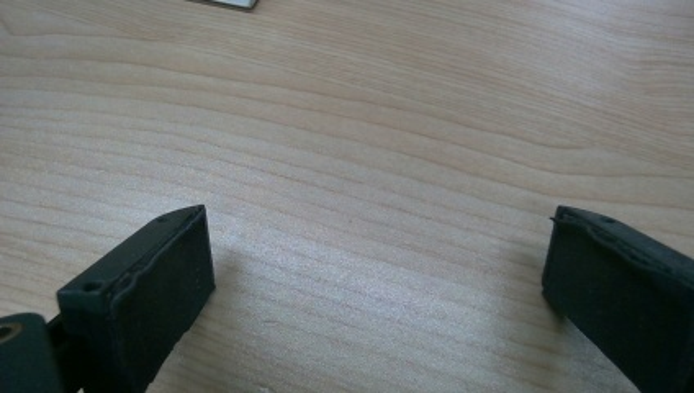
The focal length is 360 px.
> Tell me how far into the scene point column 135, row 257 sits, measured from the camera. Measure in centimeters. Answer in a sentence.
The range from the camera to point column 135, row 257 is 6.3 centimeters.
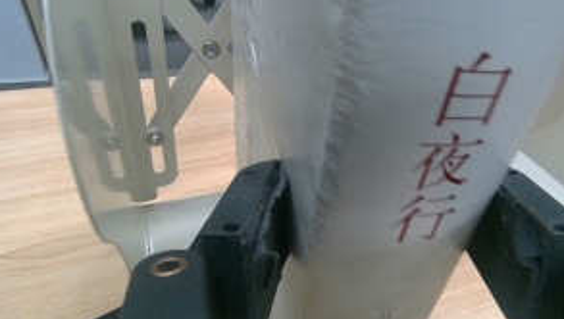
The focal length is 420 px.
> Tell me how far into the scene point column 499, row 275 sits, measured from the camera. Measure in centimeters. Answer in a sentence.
The range from the camera to point column 499, row 275 is 8.0 centimeters.
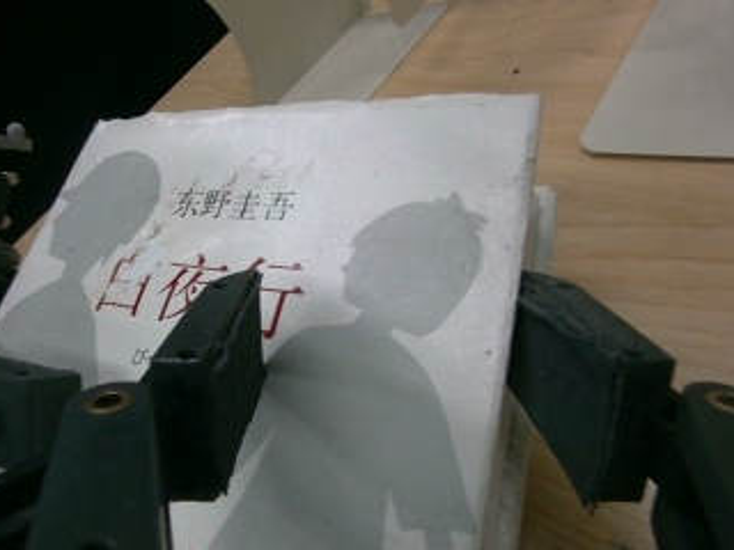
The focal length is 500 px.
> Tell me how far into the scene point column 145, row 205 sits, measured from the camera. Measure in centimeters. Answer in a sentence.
The range from the camera to point column 145, row 205 is 16.6 centimeters.
